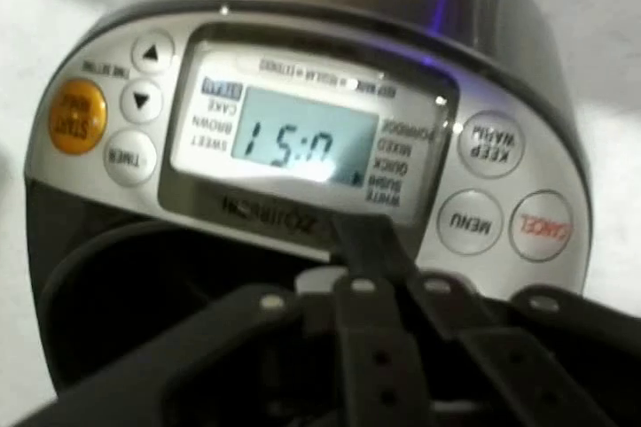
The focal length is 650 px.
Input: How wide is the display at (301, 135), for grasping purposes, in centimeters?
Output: 2.2 cm
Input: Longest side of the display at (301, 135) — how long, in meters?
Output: 0.040 m
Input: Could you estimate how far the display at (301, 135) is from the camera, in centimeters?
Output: 19.2 cm
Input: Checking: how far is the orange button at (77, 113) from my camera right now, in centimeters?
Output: 20.7 cm
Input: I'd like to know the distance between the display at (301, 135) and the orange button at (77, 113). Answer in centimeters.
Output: 7.2 cm
